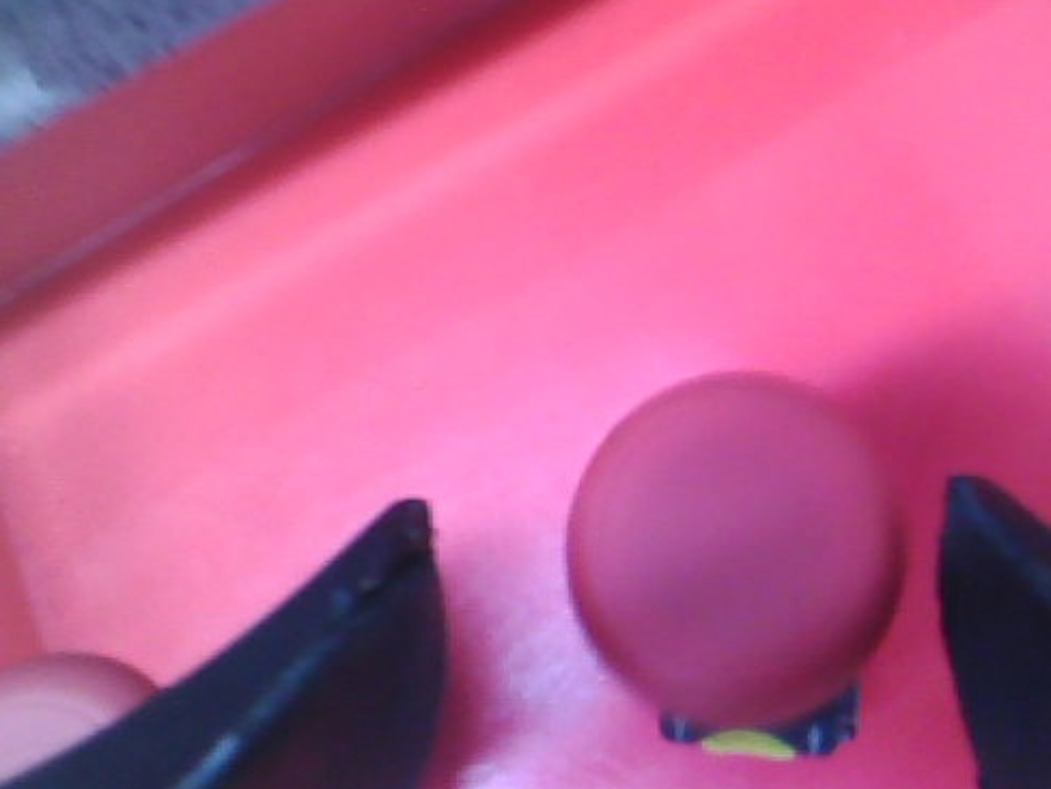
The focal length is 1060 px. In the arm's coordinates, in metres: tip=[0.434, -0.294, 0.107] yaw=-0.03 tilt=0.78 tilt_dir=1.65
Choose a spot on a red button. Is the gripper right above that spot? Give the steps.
Red button: at (735, 544)
Spot straight below the gripper: (709, 574)
Error right in the picture ≈ 0.004 m
Error up in the picture ≈ 0.004 m
Picture right, in the arm's axes = (cos(yaw), sin(yaw)) = (cos(-0.03), sin(-0.03)) = (1.000, -0.030)
Picture up, in the arm's axes = (-sin(yaw), cos(yaw)) = (0.030, 1.000)
Move = error right * picture right + error up * picture up = 0.004 * (1.000, -0.030) + 0.004 * (0.030, 1.000) = (0.004, 0.004) m
Target = tip + move = (0.434, -0.294) + (0.004, 0.004) = (0.438, -0.290) m
Length of the move = sqrt(0.004^2 + 0.004^2) = 0.006 m
Lined up (within 0.02 m)? 0.006 < 0.02, so yes
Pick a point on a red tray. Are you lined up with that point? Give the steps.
Red tray: at (901, 154)
Spot straight below the gripper: (709, 574)
Error right in the picture ≈ 0.035 m
Error up in the picture ≈ 0.092 m
Picture right, in the arm's axes = (cos(yaw), sin(yaw)) = (cos(-0.03), sin(-0.03)) = (1.000, -0.030)
Picture up, in the arm's axes = (-sin(yaw), cos(yaw)) = (0.030, 1.000)
Move = error right * picture right + error up * picture up = 0.035 * (1.000, -0.030) + 0.092 * (0.030, 1.000) = (0.038, 0.091) m
Target = tip + move = (0.434, -0.294) + (0.038, 0.091) = (0.472, -0.203) m
Length of the move = sqrt(0.038^2 + 0.091^2) = 0.099 m
Lined up (within 0.02 m)? 0.099 >= 0.02, so no
